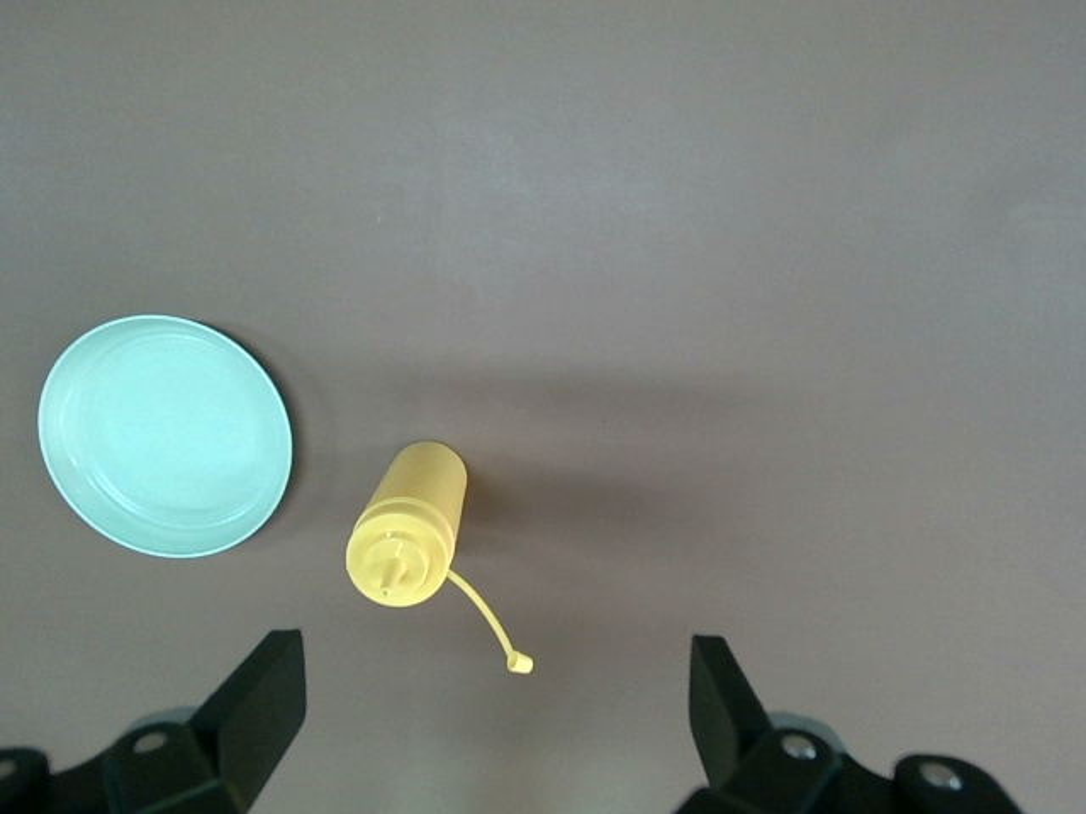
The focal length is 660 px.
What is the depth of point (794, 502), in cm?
56.2
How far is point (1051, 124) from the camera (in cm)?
50.0
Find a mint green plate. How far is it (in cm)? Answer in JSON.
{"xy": [163, 424], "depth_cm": 53.6}
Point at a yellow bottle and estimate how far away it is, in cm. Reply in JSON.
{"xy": [401, 546], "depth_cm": 37.8}
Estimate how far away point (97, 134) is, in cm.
49.4
